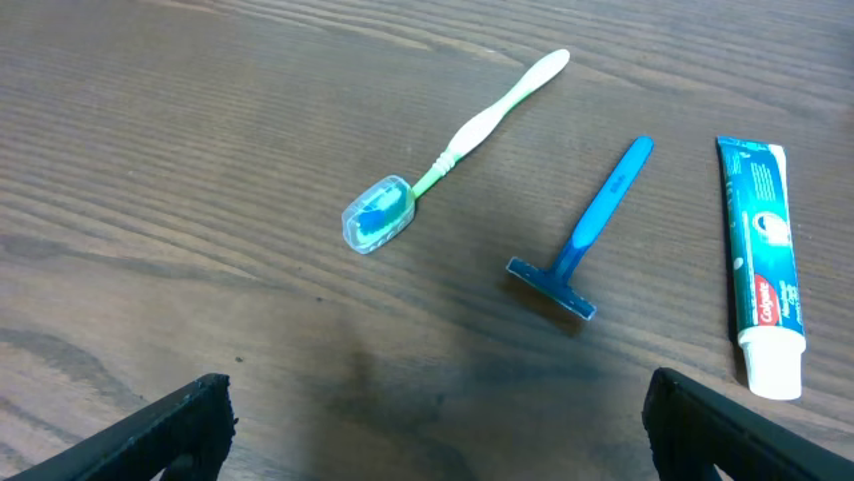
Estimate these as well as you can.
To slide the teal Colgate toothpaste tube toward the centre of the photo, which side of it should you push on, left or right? right
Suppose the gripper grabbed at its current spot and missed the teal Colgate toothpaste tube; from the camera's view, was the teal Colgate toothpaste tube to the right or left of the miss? right
